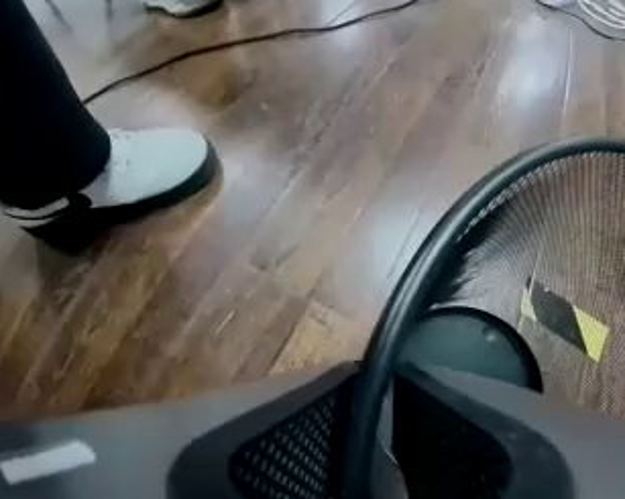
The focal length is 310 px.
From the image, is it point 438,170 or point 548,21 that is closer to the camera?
point 438,170

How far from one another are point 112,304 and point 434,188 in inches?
17.96

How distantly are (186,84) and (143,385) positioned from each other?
0.481 metres

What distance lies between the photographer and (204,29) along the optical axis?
57.3 cm

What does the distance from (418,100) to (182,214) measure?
0.397m

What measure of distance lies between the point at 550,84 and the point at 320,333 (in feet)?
1.998

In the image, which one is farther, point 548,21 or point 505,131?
point 548,21

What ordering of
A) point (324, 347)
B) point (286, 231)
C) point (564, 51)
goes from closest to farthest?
point (324, 347)
point (286, 231)
point (564, 51)

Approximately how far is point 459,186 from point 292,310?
274 millimetres

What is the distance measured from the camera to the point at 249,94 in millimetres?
484

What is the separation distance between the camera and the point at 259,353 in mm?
350

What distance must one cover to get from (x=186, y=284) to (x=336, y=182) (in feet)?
0.763

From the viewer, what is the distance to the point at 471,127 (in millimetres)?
413

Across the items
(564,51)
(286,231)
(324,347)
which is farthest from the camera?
(564,51)

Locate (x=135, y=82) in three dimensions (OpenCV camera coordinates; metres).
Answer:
(-0.363, -0.312, 0.540)

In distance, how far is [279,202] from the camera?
0.410 metres

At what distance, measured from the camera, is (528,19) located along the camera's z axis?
1.635 feet

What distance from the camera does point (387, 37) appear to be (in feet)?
1.648

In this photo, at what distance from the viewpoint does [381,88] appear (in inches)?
17.99

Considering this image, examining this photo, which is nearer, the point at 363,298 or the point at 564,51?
the point at 363,298

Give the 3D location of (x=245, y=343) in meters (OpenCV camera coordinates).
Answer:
(-0.078, 0.106, 0.356)

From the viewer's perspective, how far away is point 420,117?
1.411ft

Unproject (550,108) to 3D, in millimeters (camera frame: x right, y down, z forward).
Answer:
(418, -250, 408)
